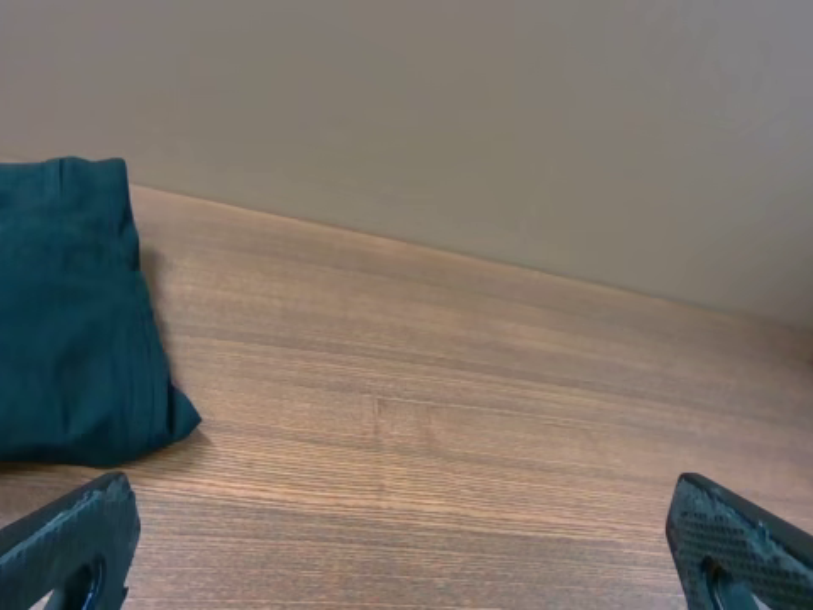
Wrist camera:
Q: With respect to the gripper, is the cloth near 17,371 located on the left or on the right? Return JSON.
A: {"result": "left"}
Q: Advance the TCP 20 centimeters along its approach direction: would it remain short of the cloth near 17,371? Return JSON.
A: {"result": false}
